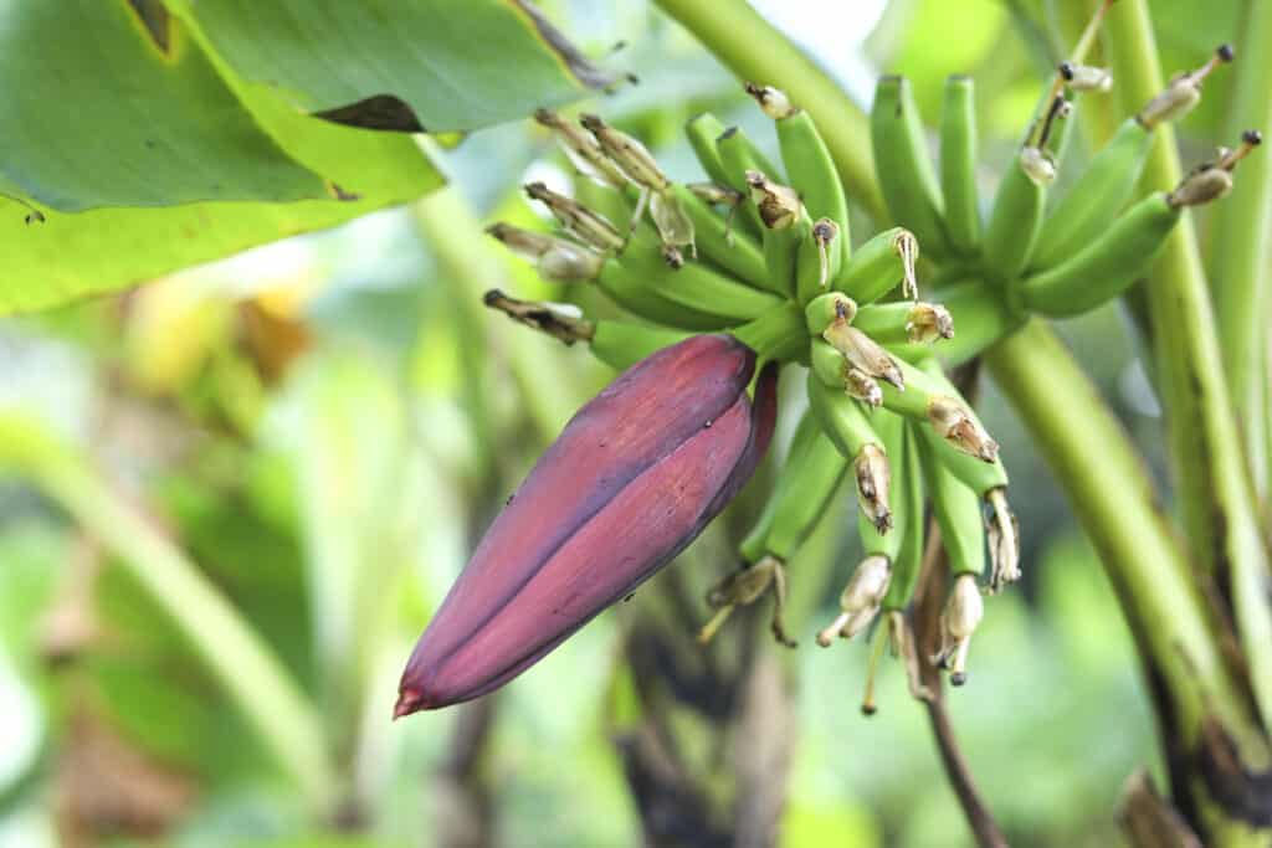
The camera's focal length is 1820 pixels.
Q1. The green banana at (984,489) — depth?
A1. Approximately 759 millimetres.

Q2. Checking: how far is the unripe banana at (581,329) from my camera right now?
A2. The unripe banana at (581,329) sits about 820 millimetres away.

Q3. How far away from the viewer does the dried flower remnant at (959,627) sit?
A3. Somewhere near 759 millimetres.

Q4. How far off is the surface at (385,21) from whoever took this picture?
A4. Roughly 834 millimetres.

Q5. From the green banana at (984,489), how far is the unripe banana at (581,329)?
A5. roughly 194 millimetres

